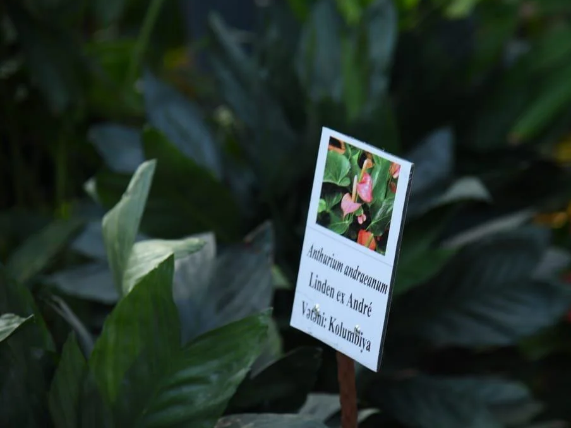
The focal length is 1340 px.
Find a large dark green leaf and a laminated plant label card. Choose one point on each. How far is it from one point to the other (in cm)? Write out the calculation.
Large dark green leaf: pixel (485, 295), depth ≈ 155.6 cm
Laminated plant label card: pixel (352, 245), depth ≈ 111.5 cm
Offset across the image ≈ 17.1 cm
Depth offset = 155.6 - 111.5 = 44.1 cm
Straight-line distance = sqrt(offset across the image^2 + depth offset^2) = sqrt(17.1^2 + 44.1^2) = 47.3 cm
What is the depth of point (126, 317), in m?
1.162
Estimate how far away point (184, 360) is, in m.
1.168
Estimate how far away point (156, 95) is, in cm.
164.2
